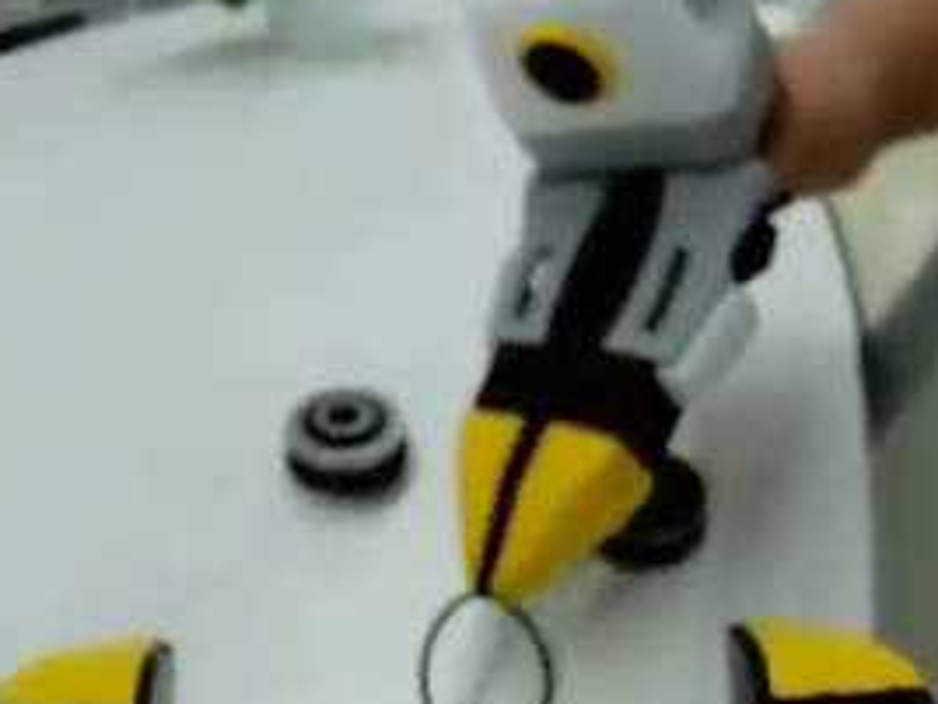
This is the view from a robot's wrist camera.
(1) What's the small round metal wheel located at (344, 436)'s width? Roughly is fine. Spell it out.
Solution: four centimetres
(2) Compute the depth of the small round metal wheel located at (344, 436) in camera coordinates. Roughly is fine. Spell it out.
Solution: twenty-four centimetres
